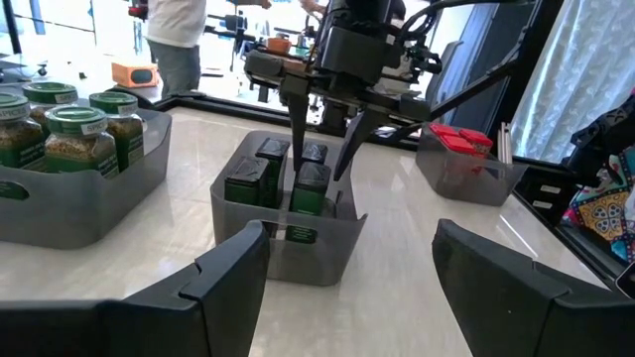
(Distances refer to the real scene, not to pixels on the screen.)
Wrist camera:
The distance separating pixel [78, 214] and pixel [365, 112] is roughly 30 centimetres.
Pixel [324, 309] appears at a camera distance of 33 centimetres.
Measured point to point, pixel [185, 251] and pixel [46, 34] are 461 centimetres apart.
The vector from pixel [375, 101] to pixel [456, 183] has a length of 42 centimetres.
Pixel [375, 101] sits 32 centimetres from the camera.
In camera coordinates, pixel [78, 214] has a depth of 31 centimetres.
